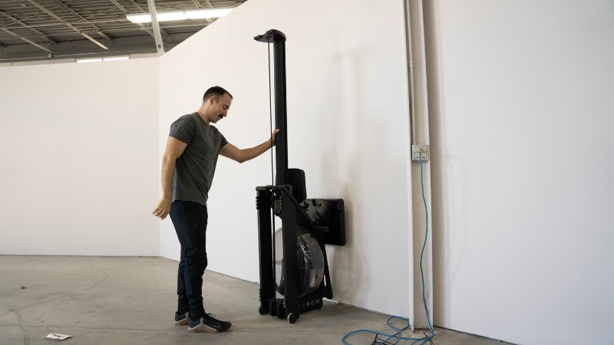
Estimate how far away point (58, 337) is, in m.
2.166
